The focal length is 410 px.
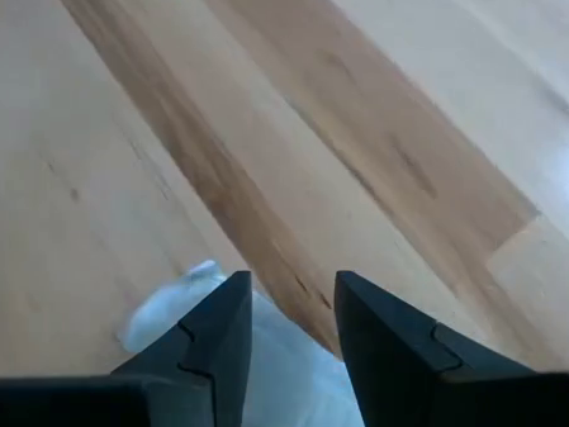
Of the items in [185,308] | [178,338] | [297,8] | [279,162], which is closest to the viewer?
[178,338]

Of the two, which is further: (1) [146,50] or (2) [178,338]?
(1) [146,50]

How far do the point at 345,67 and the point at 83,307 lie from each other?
0.391 ft

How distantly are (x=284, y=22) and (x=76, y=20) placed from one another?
7.7 cm

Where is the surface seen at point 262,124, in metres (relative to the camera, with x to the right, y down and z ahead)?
(-0.008, -0.030, 0.139)

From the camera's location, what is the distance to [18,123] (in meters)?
0.128

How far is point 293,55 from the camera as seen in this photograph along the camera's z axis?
15.2 cm

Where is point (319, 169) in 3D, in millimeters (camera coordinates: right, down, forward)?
(11, -15, 135)

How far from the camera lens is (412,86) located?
0.153 m

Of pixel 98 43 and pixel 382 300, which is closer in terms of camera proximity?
pixel 382 300

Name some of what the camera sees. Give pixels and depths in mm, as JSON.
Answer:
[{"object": "white packet", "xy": [162, 313], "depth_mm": 112}]

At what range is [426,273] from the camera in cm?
12.7

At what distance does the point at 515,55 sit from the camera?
164mm

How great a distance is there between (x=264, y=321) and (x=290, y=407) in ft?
0.076

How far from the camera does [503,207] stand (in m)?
0.139

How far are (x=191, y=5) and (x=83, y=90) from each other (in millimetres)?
54

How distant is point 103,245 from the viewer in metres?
0.117

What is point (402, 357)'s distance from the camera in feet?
0.222
